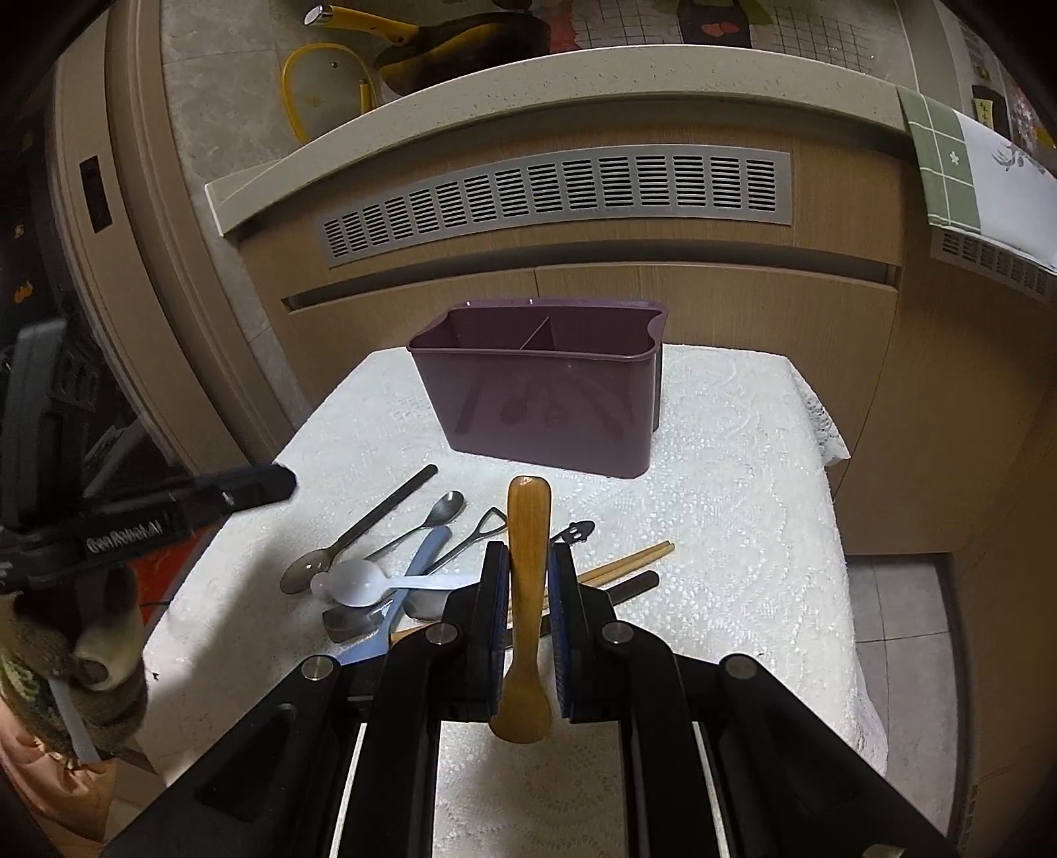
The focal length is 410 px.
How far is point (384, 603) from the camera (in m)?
0.25
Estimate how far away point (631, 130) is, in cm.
29.9
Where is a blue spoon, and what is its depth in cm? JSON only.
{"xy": [425, 561], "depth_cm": 27.0}
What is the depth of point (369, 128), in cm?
32.8
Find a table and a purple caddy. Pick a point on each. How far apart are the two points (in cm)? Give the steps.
Table: at (727, 528), depth: about 24.8 cm
Purple caddy: at (542, 410), depth: about 28.6 cm
Gap in the image plane: about 14.9 cm
Depth gap = 28.6 - 24.8 = 3.8 cm
Total distance = sqrt(gap in the image plane^2 + depth gap^2) = sqrt(14.9^2 + 3.8^2) = 15.4 cm
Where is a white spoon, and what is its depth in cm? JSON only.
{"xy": [349, 585], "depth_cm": 26.4}
